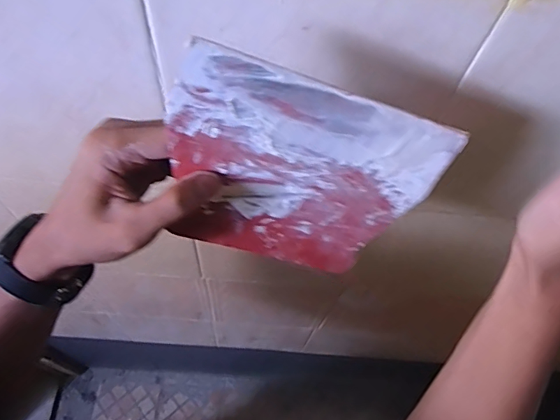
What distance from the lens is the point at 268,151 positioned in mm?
281

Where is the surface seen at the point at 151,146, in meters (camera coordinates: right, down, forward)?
(-0.075, -0.037, 0.272)

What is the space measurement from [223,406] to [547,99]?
5.023 ft

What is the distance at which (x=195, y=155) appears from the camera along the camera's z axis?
0.279 m

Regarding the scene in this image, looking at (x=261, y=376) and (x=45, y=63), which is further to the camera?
(x=261, y=376)

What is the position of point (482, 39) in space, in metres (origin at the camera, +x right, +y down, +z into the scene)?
(0.120, -0.101, 0.278)

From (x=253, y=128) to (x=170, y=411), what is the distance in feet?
5.041

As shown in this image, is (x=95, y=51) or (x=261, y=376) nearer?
(x=95, y=51)

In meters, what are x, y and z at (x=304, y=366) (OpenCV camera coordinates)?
(0.085, 0.555, 1.660)

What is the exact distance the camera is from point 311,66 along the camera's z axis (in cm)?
30.0

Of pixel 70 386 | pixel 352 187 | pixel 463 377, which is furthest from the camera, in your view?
pixel 70 386

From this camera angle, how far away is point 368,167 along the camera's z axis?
29.7 centimetres

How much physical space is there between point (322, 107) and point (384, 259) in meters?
0.410

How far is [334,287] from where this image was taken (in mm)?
718

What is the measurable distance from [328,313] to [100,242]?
60.6 cm

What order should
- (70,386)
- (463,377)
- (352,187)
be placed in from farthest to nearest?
(70,386)
(352,187)
(463,377)

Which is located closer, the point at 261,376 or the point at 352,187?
the point at 352,187

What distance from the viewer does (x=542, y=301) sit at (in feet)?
0.722

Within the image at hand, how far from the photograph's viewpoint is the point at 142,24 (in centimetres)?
28.3

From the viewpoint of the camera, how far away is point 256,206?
0.309m

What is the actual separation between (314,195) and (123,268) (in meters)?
0.444

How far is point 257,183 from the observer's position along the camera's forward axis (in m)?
0.298

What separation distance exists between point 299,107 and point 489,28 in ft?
0.394
